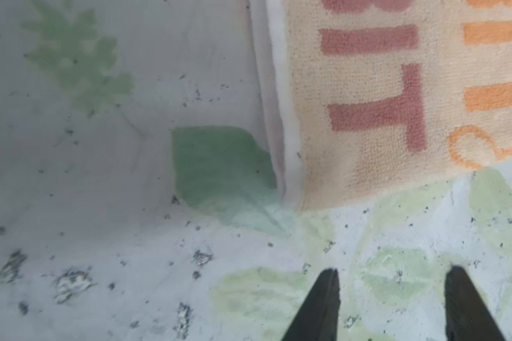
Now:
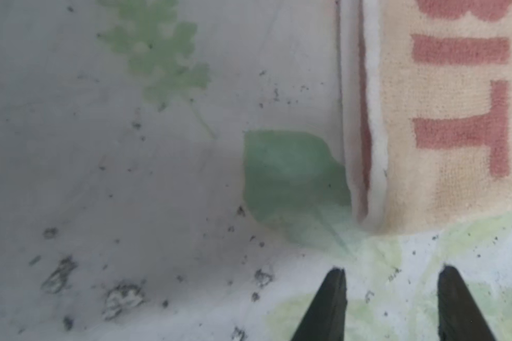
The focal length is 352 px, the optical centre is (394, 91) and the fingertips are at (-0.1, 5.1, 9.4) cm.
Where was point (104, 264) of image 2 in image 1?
[51, 255]
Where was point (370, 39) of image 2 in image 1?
[276, 37]
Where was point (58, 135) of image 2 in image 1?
out of view
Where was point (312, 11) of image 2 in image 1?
[226, 17]
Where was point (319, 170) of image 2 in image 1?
[246, 158]
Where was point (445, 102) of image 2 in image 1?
[358, 88]
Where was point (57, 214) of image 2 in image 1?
[3, 214]
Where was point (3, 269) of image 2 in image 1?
out of view
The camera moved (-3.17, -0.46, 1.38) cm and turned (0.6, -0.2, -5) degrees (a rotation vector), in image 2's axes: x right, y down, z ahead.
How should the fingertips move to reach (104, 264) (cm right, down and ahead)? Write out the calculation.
Match in image 1: (51, 255)
Lens distortion: small
With the camera's turn undone = (51, 255) rotated by (-0.6, 0.2, 5) degrees = (39, 228)
Disparity in x = 39 - 104 = -65 px
Pixels from centre = 39 - 394 = -355 px
Depth = (focal length * move right - pixels from centre * move ahead) / disparity = (352 * (-3.17) - (-355) * 1.38) / (-65) = (-1115.84 - (-489.9)) / (-65) = -625.94 / (-65) = 9.6 cm
Right of the camera ~ -7.9 cm
Down from the camera ~ 4.5 cm
From the fingertips = (right, down, depth) - fingertips = (-7.9, 4.5, 9.6) - (-0.1, 5.1, 9.4) = (-7.8, -0.6, 0.2) cm
If I closed now, would that point be between the fingertips? no
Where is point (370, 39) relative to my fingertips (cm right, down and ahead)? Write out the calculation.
Match in image 1: (276, 37)
Lens distortion: small
With the camera's turn undone = (276, 37) rotated by (-0.6, 0.2, 5) degrees = (283, 31)
Disparity in x = 283 - 370 = -87 px
Pixels from centre = 283 - 394 = -111 px
Depth = (focal length * move right - pixels from centre * move ahead) / disparity = (352 * (-3.17) - (-111) * 1.38) / (-87) = (-1115.84 - (-153.18)) / (-87) = -962.66 / (-87) = 11.1 cm
Right of the camera ~ -0.7 cm
Down from the camera ~ -1.5 cm
From the fingertips = (right, down, depth) - fingertips = (-0.7, -1.5, 11.1) - (-0.1, 5.1, 9.4) = (-0.6, -6.6, 1.7) cm
If I closed now, would that point be between the fingertips? no
